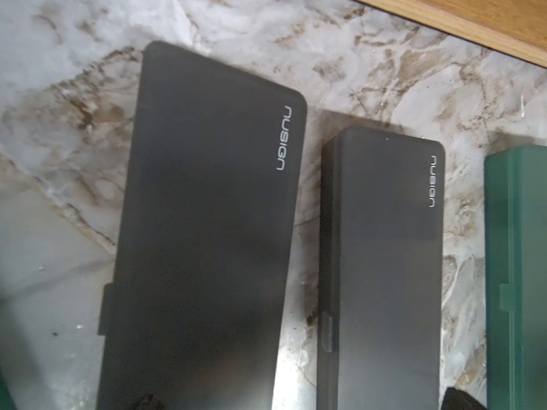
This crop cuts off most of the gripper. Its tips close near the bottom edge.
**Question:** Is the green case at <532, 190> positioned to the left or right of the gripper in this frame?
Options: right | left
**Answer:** right

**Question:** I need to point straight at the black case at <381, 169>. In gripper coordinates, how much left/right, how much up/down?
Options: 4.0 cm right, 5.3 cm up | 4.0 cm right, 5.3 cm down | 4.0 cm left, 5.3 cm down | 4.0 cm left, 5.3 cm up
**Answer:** 4.0 cm right, 5.3 cm up

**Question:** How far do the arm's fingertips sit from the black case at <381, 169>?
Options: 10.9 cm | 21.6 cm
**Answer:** 10.9 cm

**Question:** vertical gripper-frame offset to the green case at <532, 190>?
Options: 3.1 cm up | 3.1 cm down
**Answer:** 3.1 cm up

